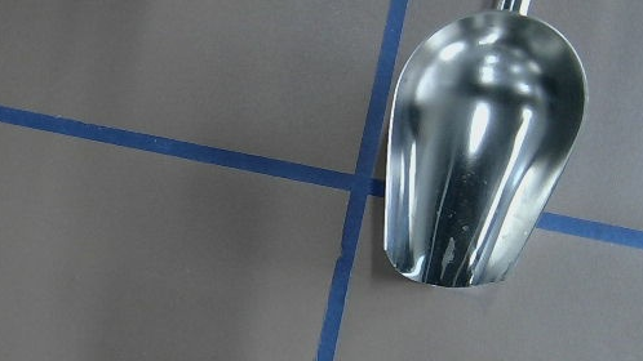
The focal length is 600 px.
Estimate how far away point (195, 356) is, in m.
0.35
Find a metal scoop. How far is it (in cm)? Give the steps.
Position in the image: (482, 160)
Opposite edges: (394, 93), (581, 119)
Size in the image = √((581 - 394)² + (119 - 93)²) = 189 px
Physical size ≈ 9.6 cm
Distance from the camera = focal length · physical size / size in the image = 600 · 9.6 / 189 = 30.5 cm
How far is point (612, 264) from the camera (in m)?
0.34
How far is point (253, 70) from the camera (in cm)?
36.1
